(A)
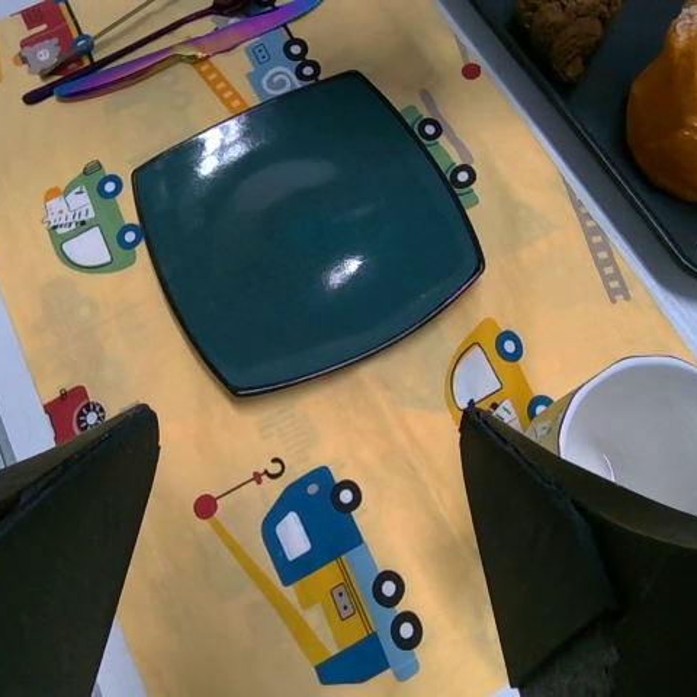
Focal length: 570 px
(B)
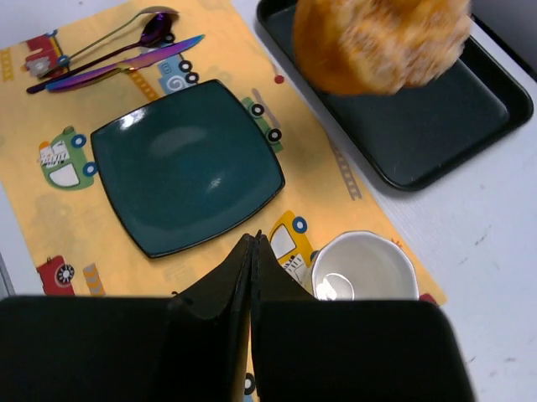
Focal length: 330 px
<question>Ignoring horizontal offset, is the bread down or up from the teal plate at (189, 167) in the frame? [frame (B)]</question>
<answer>up</answer>
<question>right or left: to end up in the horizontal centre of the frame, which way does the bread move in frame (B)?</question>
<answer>left</answer>
